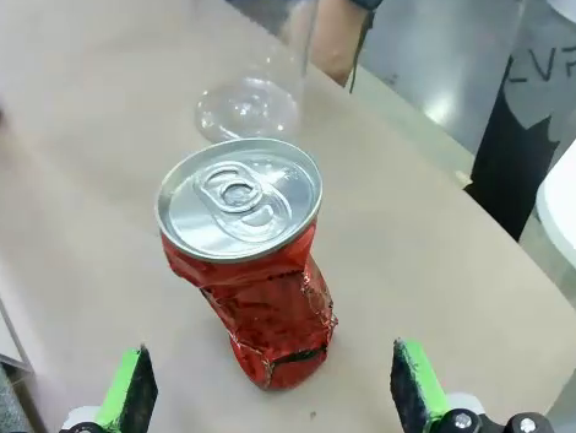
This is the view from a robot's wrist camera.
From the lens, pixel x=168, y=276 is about 0.244 metres away.
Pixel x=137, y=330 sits 0.224 metres from the camera.
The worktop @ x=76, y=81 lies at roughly 0.333 metres from the camera.
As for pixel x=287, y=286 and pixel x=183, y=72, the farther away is pixel x=183, y=72.
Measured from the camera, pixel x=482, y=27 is 2.151 metres away.
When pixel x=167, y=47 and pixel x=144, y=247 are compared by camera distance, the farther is pixel x=167, y=47.
